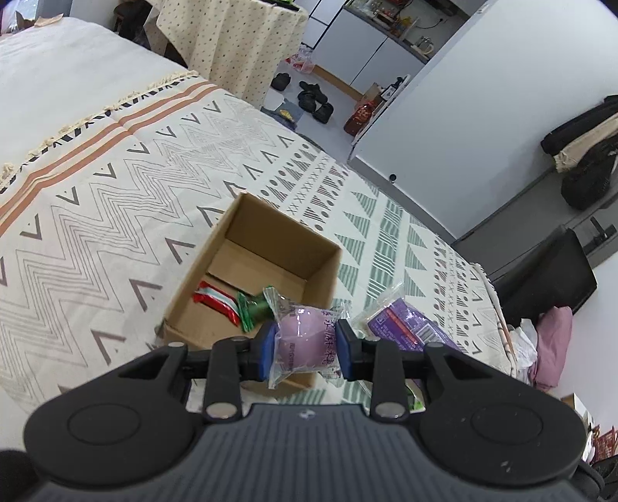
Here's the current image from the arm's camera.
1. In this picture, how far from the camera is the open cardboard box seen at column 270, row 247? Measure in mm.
398 mm
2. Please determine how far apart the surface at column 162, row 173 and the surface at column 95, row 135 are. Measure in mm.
165 mm
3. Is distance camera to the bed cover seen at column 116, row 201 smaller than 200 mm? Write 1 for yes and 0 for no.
0
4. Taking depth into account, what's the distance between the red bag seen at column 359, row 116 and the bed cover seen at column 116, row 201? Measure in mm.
1752 mm
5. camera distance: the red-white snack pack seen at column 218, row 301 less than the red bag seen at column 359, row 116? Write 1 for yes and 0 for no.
1
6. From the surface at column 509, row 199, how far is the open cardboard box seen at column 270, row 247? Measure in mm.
1695 mm
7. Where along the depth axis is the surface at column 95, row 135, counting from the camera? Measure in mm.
376 mm
